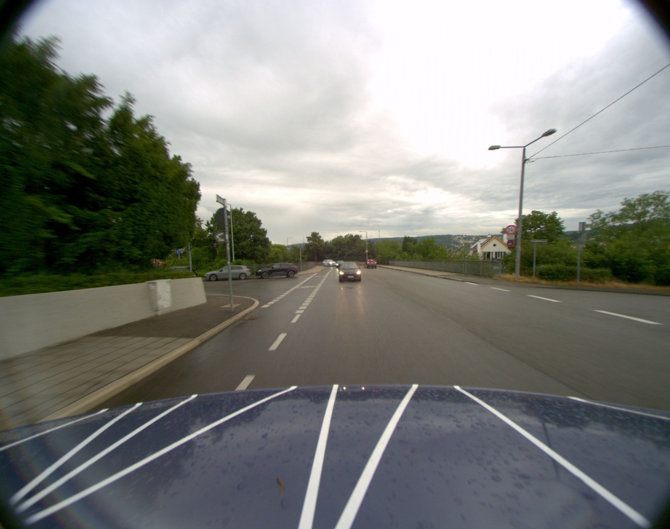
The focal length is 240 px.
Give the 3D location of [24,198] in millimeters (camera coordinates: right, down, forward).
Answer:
(-6381, -1406, 4818)

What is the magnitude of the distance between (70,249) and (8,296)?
1.42m

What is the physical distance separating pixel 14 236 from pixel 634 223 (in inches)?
1893

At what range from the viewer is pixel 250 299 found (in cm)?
1183

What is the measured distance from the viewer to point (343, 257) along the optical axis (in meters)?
74.1

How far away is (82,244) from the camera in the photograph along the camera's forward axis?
5.35 m

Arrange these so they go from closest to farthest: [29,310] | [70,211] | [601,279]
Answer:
[29,310] < [70,211] < [601,279]

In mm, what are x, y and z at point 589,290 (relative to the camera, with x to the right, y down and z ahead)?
(13652, 1253, 12682)

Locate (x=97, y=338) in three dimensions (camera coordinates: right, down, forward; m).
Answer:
(-5.19, 1.55, 5.12)

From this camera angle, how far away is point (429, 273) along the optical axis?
74.3 ft

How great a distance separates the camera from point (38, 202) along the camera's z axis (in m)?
4.77

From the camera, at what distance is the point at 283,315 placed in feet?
25.5

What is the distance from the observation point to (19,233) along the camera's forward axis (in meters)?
4.34

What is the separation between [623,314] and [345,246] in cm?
6939

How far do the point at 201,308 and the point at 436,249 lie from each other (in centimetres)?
4375

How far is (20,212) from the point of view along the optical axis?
4.25 metres

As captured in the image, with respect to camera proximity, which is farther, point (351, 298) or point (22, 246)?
point (351, 298)

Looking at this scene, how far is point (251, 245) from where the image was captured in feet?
96.9

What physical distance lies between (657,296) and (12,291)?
891 inches

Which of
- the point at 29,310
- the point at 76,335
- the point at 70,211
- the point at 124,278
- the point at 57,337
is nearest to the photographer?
the point at 29,310

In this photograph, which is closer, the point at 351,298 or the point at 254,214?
the point at 351,298

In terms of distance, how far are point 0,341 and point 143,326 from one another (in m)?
2.46
